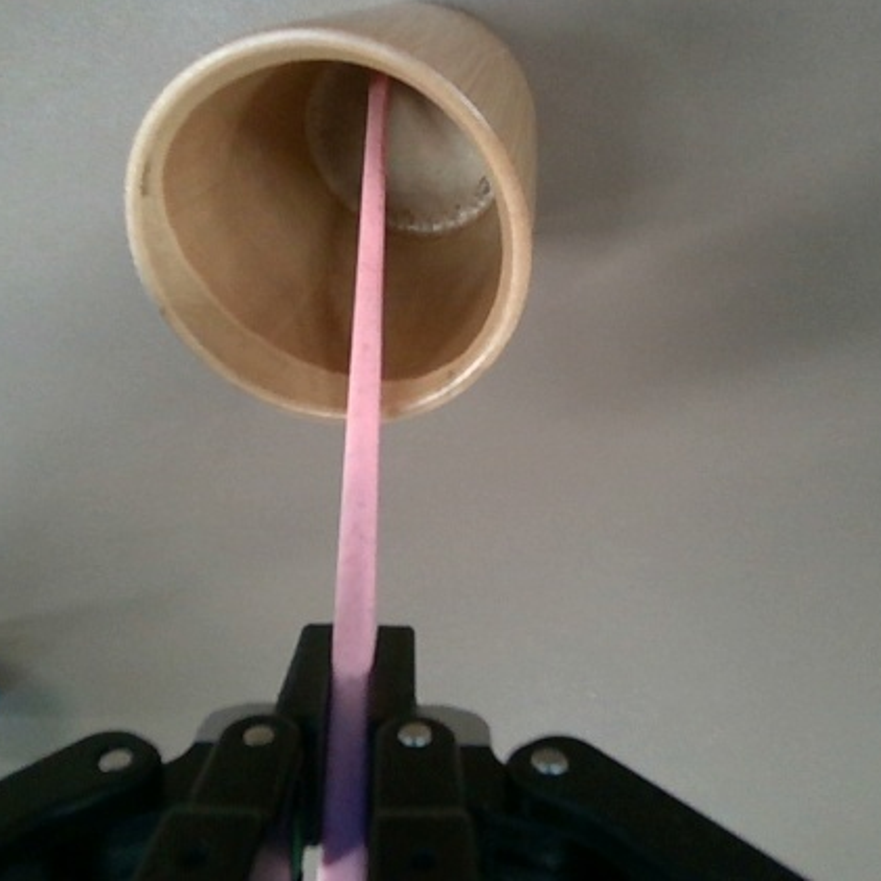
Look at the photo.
**Question:** How far should the jaws open to grab the tan cup at (250, 147)? (Unit: cm) Number only.
**Answer:** 8.2

**Question:** How far back from the lens is the tan cup at (250, 147)? (Unit: cm) Number only.
**Answer:** 21.2

